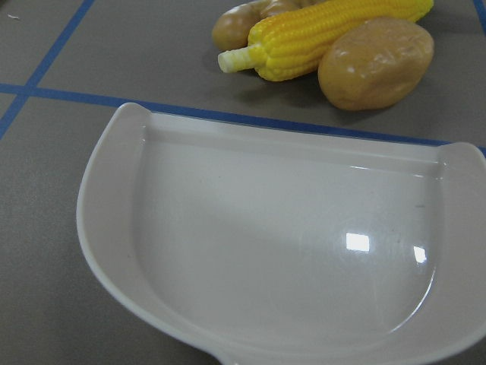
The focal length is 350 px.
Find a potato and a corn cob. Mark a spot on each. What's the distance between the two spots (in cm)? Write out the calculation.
Potato: pixel (370, 68), depth ≈ 23.8 cm
Corn cob: pixel (289, 42), depth ≈ 26.0 cm
Gap in the image plane ≈ 5.8 cm
Depth gap = 26.0 - 23.8 = 2.2 cm
Straight-line distance = sqrt(gap in the image plane^2 + depth gap^2) = sqrt(5.8^2 + 2.2^2) = 6.2 cm
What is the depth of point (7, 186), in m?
0.238
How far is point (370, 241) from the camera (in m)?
0.220
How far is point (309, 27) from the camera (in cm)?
26.4
